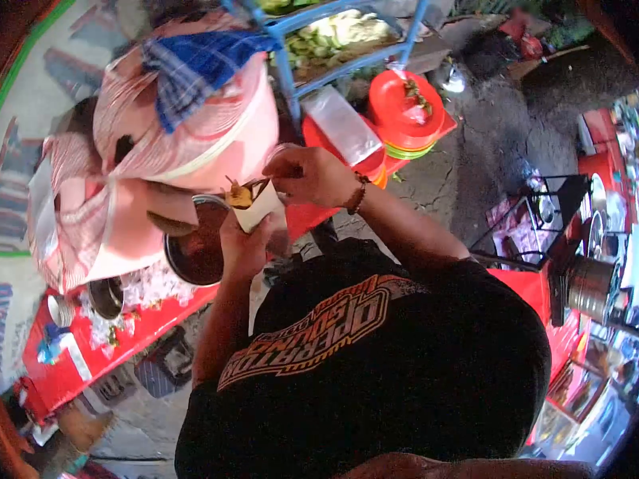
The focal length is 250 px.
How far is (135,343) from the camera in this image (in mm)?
714

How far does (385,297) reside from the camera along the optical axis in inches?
9.83

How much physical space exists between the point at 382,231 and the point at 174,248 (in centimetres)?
55.4

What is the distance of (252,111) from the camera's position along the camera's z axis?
13.78 inches

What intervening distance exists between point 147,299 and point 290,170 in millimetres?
660

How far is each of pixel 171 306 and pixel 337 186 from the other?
0.81 m

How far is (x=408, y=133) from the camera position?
62.7 centimetres

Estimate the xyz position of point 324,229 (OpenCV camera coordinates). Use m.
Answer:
(0.031, -0.055, 1.426)

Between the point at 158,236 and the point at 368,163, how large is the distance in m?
0.56

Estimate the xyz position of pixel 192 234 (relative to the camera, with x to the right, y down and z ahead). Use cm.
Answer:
(-35.1, -1.3, 61.5)

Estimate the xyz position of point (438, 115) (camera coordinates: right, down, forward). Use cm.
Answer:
(38.3, -38.5, 63.5)

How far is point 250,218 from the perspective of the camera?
1.124 feet

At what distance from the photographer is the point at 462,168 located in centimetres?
144.0

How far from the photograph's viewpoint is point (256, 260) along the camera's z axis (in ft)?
1.19

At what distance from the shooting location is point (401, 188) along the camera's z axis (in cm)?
138.9

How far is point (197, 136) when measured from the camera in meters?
0.28
